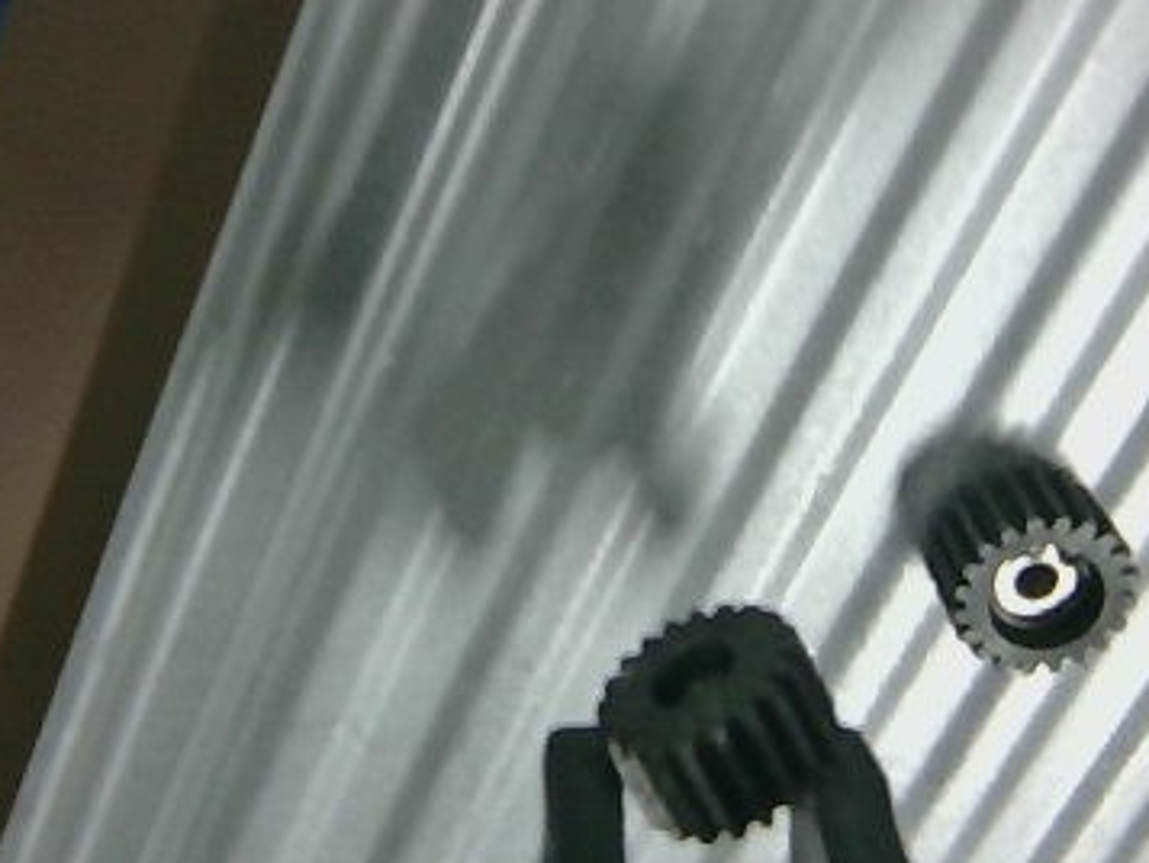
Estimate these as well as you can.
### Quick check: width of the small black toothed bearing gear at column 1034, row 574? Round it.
2 cm

